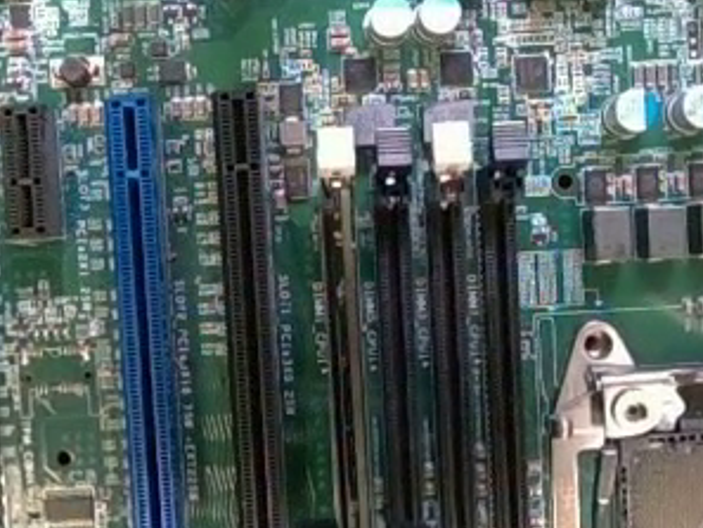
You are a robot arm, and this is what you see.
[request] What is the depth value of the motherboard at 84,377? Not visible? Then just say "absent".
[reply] It's 18 cm away.
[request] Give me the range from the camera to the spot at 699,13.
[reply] Roughly 19 cm from the viewpoint.
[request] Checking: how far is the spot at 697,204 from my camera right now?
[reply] Approximately 19 cm.
